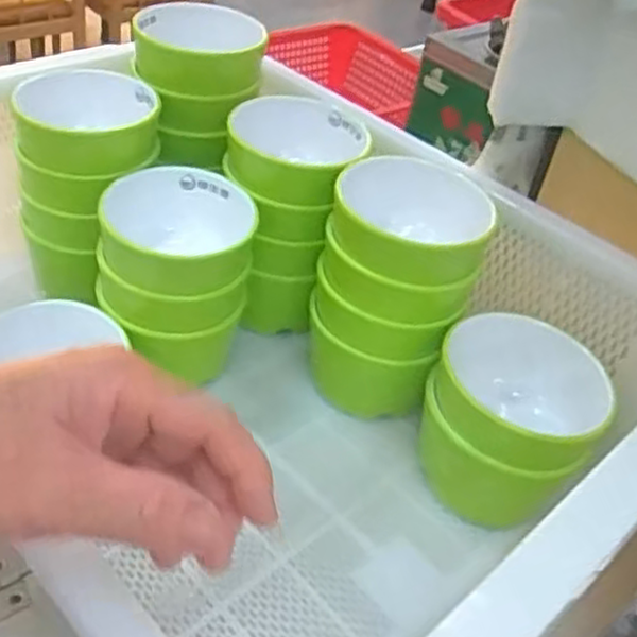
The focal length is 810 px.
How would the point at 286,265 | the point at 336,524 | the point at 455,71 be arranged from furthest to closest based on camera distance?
1. the point at 455,71
2. the point at 286,265
3. the point at 336,524

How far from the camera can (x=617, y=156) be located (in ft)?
1.758

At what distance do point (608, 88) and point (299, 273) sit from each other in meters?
0.251

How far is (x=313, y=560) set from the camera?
0.529m

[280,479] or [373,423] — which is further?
[373,423]

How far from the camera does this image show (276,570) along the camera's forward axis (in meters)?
0.516

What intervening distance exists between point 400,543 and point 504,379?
0.429 feet

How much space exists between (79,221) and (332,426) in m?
0.244

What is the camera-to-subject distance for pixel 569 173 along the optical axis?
60.2 centimetres

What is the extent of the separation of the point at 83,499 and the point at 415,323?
0.335 metres

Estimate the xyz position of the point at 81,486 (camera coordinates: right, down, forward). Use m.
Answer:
(-0.075, 0.052, 0.254)

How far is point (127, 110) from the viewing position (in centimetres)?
62.2

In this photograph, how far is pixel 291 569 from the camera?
1.704 ft

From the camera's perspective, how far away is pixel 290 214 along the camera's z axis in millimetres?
579

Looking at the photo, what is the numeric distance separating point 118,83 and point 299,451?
12.30 inches

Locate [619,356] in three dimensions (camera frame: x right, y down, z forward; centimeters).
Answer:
(20.0, 2.3, 56.5)

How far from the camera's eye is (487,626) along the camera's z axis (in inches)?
13.40

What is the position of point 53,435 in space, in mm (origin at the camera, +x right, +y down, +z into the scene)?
(-85, 37, 256)

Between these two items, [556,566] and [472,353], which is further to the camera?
[472,353]

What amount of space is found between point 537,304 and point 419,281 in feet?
0.350

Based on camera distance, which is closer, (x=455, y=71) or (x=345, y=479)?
(x=345, y=479)

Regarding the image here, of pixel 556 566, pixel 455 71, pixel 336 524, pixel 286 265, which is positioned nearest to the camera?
pixel 556 566

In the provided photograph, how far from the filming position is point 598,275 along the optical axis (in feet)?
1.842
